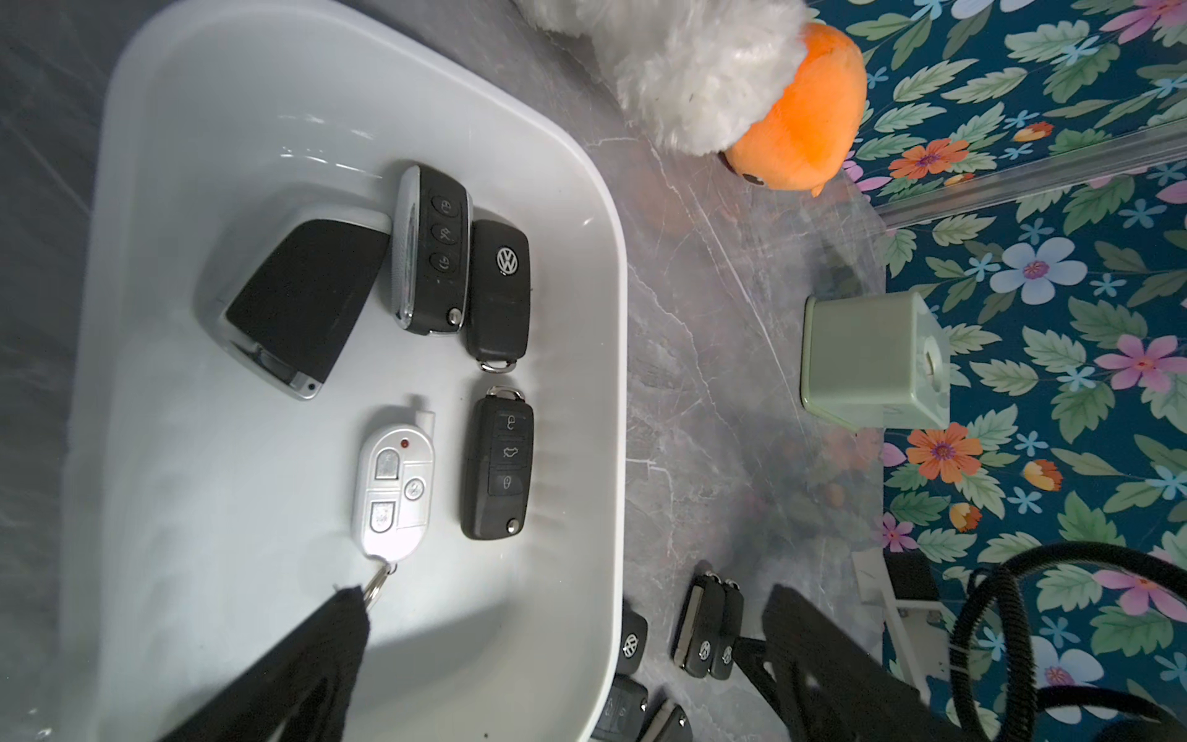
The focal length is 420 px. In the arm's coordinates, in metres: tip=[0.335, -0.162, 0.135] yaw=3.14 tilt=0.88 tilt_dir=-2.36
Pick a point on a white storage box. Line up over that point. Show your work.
White storage box: pixel (322, 96)
Spot straight below the gripper: (410, 522)
Error right in the image ≈ -0.046 m
Error up in the image ≈ 0.138 m
Image right, in the arm's axes = (cos(yaw), sin(yaw)) = (cos(3.14), sin(3.14)) = (-1.000, 0.002)
Image up, in the arm's axes = (-sin(yaw), cos(yaw)) = (-0.002, -1.000)
Move = error right × image right + error up × image up = -0.046 × (-1.000, 0.002) + 0.138 × (-0.002, -1.000) = (0.046, -0.138) m
New position = tip + move = (0.335, -0.162) + (0.046, -0.138) = (0.381, -0.300) m
Length of the move = √(0.046² + (-0.138)²) = 0.145 m
Already lined up (within 0.02 m)? 0.145 ≥ 0.02, so no
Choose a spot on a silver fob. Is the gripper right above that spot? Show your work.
Silver fob: pixel (393, 489)
Spot straight below the gripper: (410, 522)
Error right in the image ≈ -0.008 m
Error up in the image ≈ 0.014 m
Image right, in the arm's axes = (cos(yaw), sin(yaw)) = (cos(3.14), sin(3.14)) = (-1.000, 0.002)
Image up, in the arm's axes = (-sin(yaw), cos(yaw)) = (-0.002, -1.000)
Move = error right × image right + error up × image up = -0.008 × (-1.000, 0.002) + 0.014 × (-0.002, -1.000) = (0.008, -0.014) m
New position = tip + move = (0.335, -0.162) + (0.008, -0.014) = (0.343, -0.176) m
Length of the move = √(0.008² + (-0.014)²) = 0.016 m
Lined up (within 0.02 m)? 0.016 < 0.02, so yes
